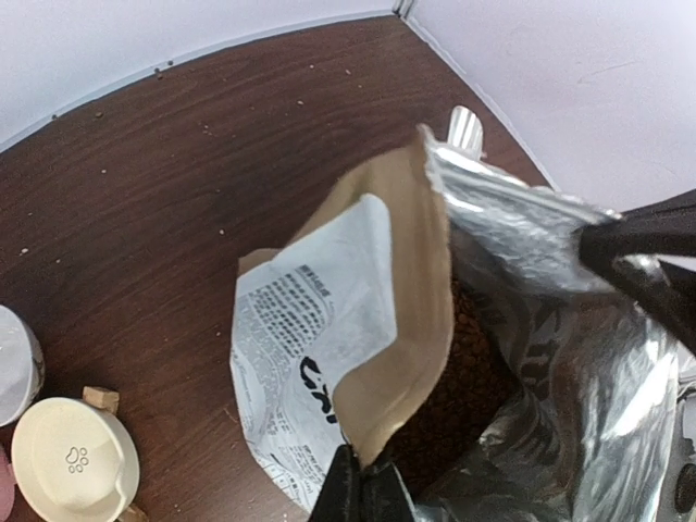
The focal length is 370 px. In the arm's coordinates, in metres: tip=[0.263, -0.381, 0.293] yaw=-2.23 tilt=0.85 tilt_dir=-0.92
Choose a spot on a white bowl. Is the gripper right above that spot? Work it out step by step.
White bowl: at (76, 467)
Where the gripper would land: (321, 444)
Error right in the image ≈ -0.205 m
Error up in the image ≈ -0.067 m
Image right, in the arm's axes = (cos(yaw), sin(yaw)) = (cos(-2.23), sin(-2.23)) = (-0.612, -0.790)
Image up, in the arm's axes = (-sin(yaw), cos(yaw)) = (0.790, -0.612)
Move = error right × image right + error up × image up = -0.205 × (-0.612, -0.790) + (-0.067) × (0.790, -0.612) = (0.073, 0.203) m
Goal = tip + move = (0.263, -0.381) + (0.073, 0.203) = (0.336, -0.178) m
Length of the move = √(0.073² + 0.203²) = 0.216 m
Lined up (within 0.02 m)? 0.216 ≥ 0.02, so no
